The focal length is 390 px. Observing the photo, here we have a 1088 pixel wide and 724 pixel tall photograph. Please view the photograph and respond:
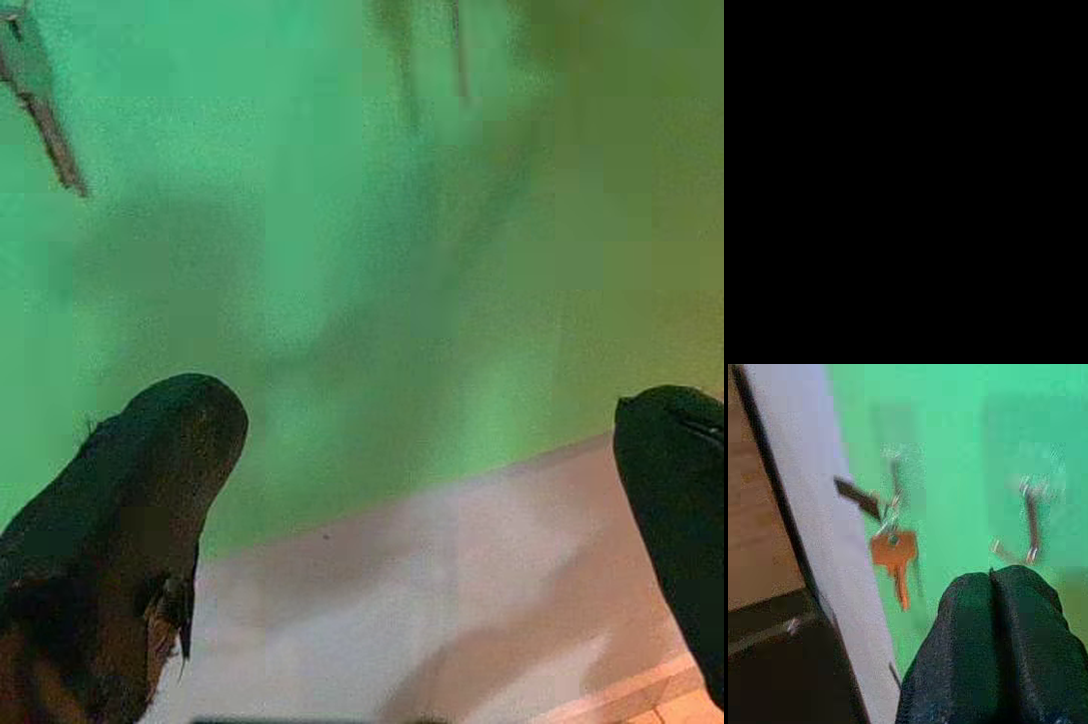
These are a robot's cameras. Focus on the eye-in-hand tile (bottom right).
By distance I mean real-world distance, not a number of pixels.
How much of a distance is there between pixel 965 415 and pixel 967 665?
99 millimetres

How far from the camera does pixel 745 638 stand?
0.69 m

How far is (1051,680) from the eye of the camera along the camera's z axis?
5.8 cm

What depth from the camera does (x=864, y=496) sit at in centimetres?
28.0

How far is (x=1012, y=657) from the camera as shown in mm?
66

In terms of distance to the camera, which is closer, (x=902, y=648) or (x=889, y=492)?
(x=889, y=492)

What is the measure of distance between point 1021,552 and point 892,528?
10.1cm

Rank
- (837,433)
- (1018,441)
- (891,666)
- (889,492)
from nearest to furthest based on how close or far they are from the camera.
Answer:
(1018,441) → (889,492) → (837,433) → (891,666)

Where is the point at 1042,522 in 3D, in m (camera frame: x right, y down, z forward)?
(0.041, -0.007, 0.116)

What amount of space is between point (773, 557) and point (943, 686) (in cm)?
73.1

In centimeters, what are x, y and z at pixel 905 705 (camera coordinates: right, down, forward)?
(0.0, 2.7, 6.5)

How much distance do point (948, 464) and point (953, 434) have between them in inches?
0.57

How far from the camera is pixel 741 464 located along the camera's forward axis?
67.7 cm

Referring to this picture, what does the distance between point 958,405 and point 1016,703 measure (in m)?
0.11

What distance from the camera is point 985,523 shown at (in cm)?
14.7

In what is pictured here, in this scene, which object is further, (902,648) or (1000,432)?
(902,648)

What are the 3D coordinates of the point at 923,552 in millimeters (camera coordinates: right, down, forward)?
(9, 5, 217)

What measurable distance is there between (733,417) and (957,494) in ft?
1.97

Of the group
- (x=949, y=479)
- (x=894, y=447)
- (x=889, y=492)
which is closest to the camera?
(x=949, y=479)

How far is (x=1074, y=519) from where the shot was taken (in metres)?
0.10

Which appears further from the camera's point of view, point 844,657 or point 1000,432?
point 844,657

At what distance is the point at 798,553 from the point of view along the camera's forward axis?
0.78 meters

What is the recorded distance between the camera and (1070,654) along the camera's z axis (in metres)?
0.06
